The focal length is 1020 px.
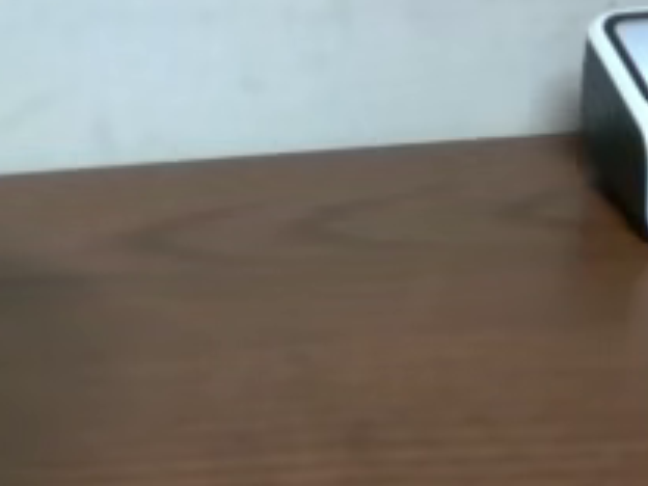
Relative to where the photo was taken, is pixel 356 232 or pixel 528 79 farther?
pixel 528 79

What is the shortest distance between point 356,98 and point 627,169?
0.567ft

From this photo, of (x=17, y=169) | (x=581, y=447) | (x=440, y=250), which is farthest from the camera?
(x=17, y=169)

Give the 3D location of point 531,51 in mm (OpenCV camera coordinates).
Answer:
(123, -113, 599)

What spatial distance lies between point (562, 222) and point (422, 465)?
0.667 ft

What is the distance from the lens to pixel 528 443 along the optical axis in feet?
1.213

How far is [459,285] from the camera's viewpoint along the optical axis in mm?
472

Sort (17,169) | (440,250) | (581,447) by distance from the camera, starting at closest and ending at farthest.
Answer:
(581,447)
(440,250)
(17,169)

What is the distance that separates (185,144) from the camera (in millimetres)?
603

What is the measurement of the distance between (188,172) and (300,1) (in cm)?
11.6

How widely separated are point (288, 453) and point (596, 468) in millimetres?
112

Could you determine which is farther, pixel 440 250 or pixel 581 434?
pixel 440 250

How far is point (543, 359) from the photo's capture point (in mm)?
415

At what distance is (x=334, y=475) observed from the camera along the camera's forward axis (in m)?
0.360

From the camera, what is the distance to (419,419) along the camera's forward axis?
0.386 metres

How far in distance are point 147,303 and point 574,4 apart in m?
0.305

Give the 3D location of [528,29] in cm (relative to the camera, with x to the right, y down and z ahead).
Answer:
(12.0, -12.4, 59.3)

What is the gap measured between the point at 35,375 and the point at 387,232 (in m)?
0.189

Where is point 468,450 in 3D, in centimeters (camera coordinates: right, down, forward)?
(5.4, 7.7, 36.8)

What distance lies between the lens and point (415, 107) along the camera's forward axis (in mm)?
607

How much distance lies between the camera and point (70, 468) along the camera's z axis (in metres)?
0.371

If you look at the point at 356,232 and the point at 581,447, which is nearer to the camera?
the point at 581,447

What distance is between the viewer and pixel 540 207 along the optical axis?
53.7 cm
